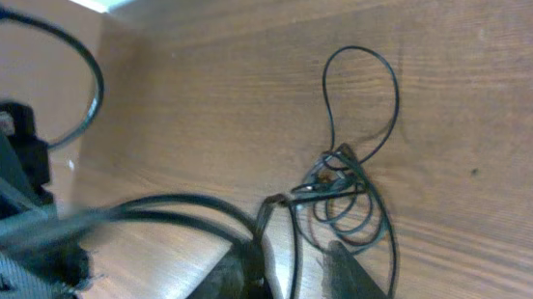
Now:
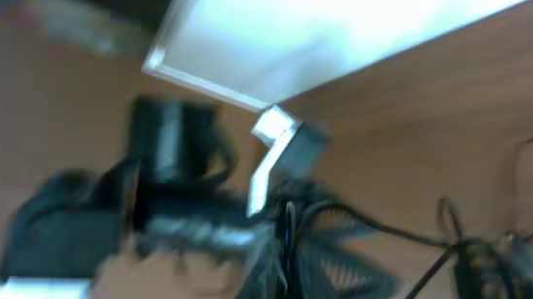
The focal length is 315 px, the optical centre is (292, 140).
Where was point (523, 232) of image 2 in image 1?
[365, 150]
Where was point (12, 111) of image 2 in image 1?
out of view
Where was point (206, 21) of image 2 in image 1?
out of view
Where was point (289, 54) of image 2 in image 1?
out of view
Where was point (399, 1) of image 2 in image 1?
out of view
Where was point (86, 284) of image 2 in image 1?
out of view
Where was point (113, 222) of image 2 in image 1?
moved
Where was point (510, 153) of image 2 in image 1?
[363, 69]
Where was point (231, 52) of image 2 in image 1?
out of view
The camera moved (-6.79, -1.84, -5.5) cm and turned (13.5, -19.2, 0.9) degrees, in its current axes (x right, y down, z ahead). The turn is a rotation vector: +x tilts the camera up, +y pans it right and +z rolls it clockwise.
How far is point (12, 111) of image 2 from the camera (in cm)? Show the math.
In image 1: out of view, so can't triangulate
Depth ≈ 73.7 cm
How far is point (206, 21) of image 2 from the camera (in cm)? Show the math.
In image 1: out of view, so can't triangulate
Depth ≈ 62.5 cm
